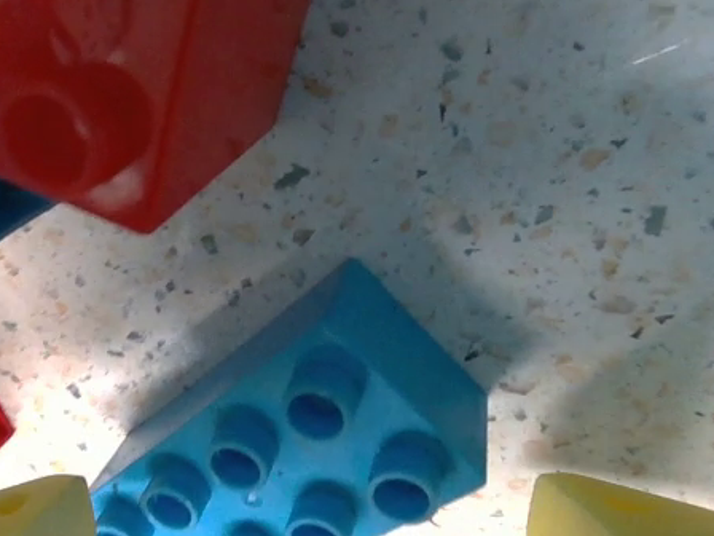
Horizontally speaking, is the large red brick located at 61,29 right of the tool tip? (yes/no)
no

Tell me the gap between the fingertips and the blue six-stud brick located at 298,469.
approximately 0.8 centimetres

